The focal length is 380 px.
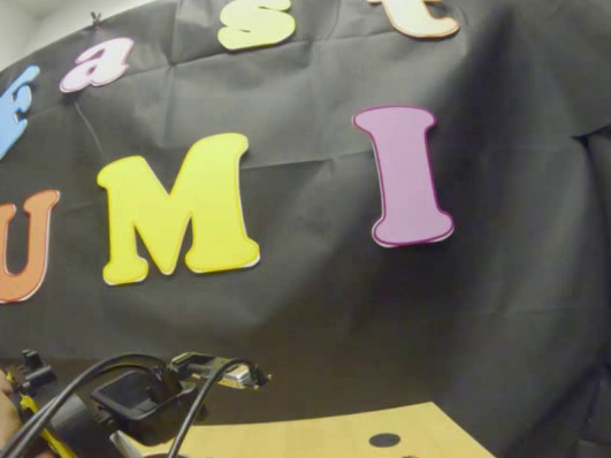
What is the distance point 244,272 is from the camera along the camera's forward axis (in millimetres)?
692

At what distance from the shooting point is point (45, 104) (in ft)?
2.875

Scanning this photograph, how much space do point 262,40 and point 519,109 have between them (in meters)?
0.651

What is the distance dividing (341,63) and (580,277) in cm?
74.8

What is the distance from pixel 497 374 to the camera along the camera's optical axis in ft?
1.998

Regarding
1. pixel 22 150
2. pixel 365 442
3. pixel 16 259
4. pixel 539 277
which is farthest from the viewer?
pixel 22 150

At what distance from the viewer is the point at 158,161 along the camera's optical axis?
0.774 m

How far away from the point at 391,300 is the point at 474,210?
0.865 feet

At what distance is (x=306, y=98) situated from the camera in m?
0.779

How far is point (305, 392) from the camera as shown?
65.1 cm

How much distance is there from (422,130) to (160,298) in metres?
0.656

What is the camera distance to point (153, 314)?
686 millimetres

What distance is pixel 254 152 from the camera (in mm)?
752

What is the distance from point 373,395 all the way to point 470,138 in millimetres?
633

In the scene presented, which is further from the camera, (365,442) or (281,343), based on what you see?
(281,343)

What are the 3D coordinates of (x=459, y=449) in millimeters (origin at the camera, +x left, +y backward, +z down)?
(-245, -436, 374)

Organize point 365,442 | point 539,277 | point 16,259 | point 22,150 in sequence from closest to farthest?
1. point 365,442
2. point 539,277
3. point 16,259
4. point 22,150

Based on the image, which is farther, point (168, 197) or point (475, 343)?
point (168, 197)

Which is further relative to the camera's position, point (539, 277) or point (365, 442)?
point (539, 277)

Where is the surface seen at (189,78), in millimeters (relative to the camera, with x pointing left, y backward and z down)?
(289, -844, -451)

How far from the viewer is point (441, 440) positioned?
47.8cm

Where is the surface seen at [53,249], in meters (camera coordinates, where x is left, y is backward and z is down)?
(0.610, -0.746, 0.021)

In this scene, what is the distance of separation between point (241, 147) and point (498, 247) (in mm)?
570
